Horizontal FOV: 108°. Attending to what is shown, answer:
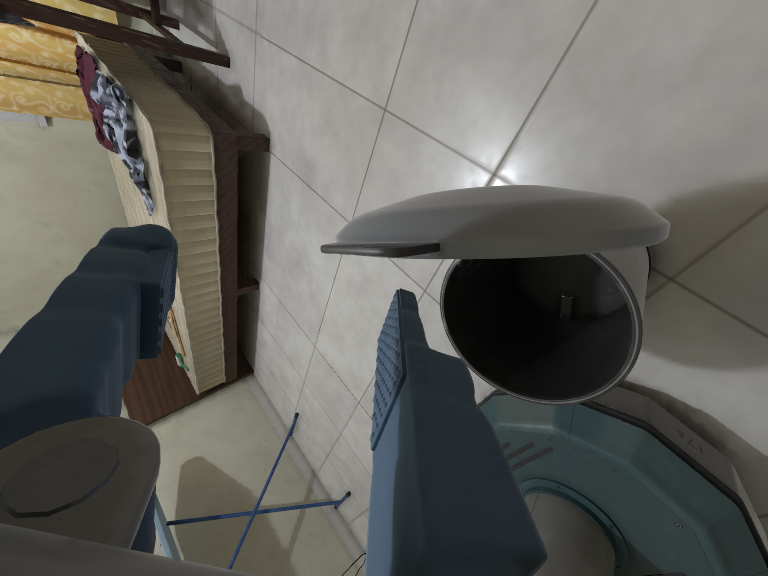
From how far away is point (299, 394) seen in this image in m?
1.937

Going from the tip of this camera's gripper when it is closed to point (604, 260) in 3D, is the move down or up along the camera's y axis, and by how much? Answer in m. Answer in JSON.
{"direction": "up", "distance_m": 0.043}

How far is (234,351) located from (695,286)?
2.420 m

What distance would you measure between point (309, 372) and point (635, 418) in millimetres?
1551

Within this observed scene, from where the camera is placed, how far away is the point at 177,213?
1.211m

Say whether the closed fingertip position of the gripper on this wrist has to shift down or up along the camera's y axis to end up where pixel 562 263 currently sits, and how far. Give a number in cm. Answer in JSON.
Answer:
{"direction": "up", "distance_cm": 6.7}

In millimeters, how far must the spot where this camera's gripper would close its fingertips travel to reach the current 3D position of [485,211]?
75

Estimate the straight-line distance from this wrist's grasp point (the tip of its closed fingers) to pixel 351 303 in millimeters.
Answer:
1086

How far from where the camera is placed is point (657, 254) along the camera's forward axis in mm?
518

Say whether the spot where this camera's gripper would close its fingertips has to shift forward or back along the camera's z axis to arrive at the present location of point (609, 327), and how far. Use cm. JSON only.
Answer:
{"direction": "forward", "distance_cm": 35.7}

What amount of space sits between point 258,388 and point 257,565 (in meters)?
1.169

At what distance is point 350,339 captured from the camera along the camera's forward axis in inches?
51.36

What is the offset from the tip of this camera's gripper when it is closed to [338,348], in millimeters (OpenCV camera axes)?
(-230, 291, 1258)

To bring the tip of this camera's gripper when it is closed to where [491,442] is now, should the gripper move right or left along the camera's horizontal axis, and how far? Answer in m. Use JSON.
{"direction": "right", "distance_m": 0.022}

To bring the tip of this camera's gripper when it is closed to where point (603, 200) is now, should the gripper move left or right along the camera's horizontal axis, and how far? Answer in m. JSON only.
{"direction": "right", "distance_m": 0.118}

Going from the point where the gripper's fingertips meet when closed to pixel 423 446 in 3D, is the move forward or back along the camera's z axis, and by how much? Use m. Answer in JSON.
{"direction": "back", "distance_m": 0.091}

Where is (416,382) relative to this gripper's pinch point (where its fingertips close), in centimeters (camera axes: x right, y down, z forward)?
(0.7, 1.1, -7.3)

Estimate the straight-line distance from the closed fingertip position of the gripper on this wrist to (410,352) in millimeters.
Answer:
62

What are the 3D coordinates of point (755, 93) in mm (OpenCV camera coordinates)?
(536, -281, 402)

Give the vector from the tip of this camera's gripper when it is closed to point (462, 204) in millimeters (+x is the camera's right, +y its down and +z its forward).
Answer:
(43, -61, 13)
